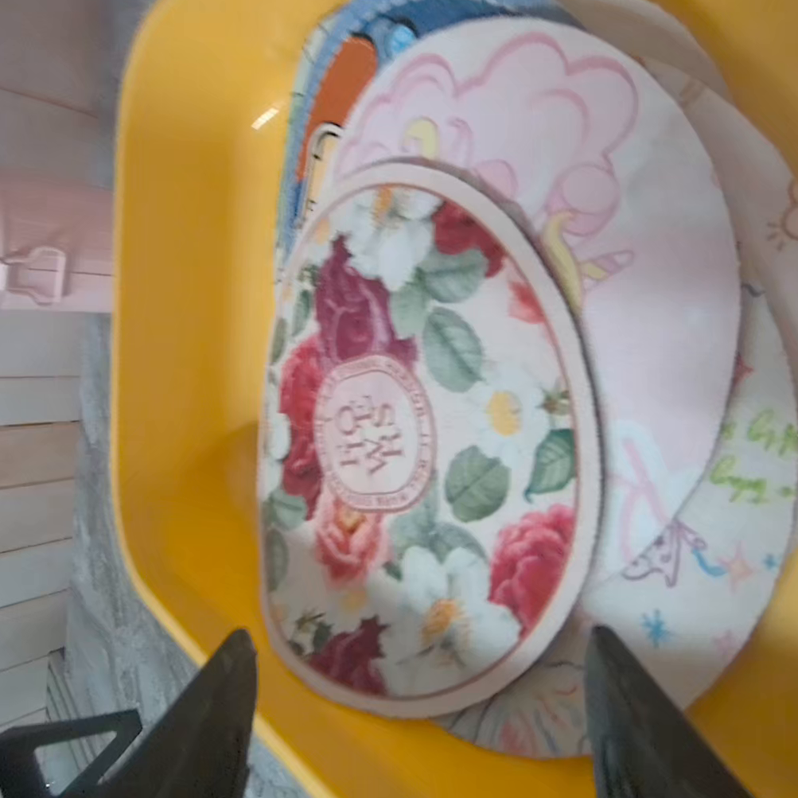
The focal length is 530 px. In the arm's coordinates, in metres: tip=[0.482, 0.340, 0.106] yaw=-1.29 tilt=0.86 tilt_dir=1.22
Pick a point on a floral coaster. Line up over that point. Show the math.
Floral coaster: at (426, 447)
Where the gripper would land: (612, 553)
Error right in the image ≈ -0.064 m
Error up in the image ≈ 0.021 m
Image right, in the arm's axes = (cos(yaw), sin(yaw)) = (cos(-1.29), sin(-1.29)) = (0.277, -0.961)
Image up, in the arm's axes = (-sin(yaw), cos(yaw)) = (0.961, 0.277)
Move = error right × image right + error up × image up = -0.064 × (0.277, -0.961) + 0.021 × (0.961, 0.277) = (0.002, 0.067) m
Target = tip + move = (0.482, 0.340) + (0.002, 0.067) = (0.484, 0.407) m
Length of the move = √(0.002² + 0.067²) = 0.067 m
Lined up before the move (within 0.02 m)? 0.067 ≥ 0.02, so no
